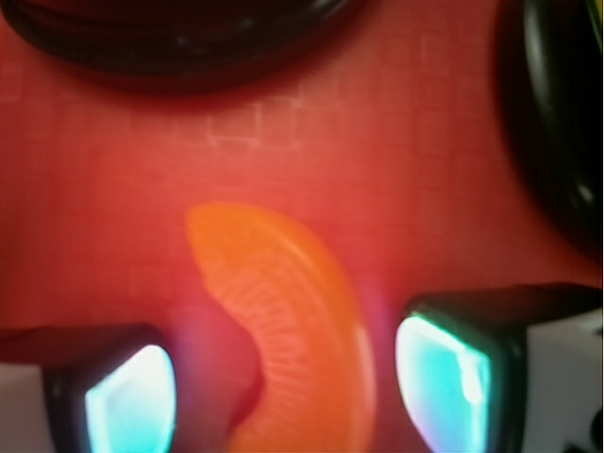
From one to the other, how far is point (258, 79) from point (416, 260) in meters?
0.05

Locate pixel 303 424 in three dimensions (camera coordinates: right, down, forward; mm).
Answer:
(3, 39, 61)

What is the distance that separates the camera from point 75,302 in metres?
0.06

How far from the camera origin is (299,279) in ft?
0.20

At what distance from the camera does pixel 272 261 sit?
0.06m

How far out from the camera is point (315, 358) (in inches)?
2.39

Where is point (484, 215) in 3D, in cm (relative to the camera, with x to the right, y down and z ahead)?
(4.1, -0.3, 6.3)

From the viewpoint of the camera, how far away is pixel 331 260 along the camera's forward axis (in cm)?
6.2

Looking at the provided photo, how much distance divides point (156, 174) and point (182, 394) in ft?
0.15

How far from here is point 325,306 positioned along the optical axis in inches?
2.39

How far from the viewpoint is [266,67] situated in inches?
2.33

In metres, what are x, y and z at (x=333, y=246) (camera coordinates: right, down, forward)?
(0.009, 0.003, 0.062)

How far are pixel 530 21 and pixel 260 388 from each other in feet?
0.29

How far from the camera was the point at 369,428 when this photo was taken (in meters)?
0.06

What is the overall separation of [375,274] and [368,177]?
0.76 inches

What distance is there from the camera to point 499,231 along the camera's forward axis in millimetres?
63

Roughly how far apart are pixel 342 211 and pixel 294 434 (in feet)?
0.15

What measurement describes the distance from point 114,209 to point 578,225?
0.10m
